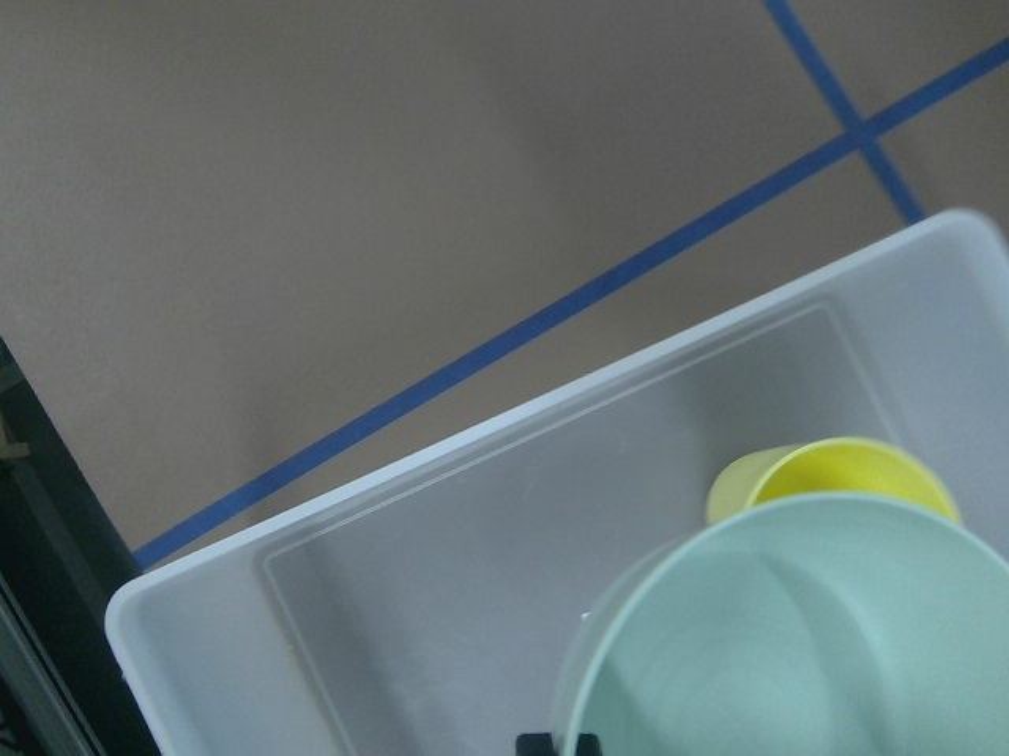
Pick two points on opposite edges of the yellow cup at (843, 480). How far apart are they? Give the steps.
Real span: about 8.8 cm
Edges: (716, 481), (938, 480)
Apparent span = sqrt((938 - 716)^2 + (481 - 480)^2) = 222 px
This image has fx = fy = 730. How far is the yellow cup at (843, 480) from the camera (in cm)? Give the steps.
Depth = focal length * real span / apparent span = 730 * 8.8 / 222 = 28.9 cm
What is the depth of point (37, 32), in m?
0.350
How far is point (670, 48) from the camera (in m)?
0.346
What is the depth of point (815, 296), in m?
0.337
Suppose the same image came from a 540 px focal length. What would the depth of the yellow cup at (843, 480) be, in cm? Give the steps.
Depth = focal length * real span / apparent span = 540 * 8.8 / 222 = 21.4 cm
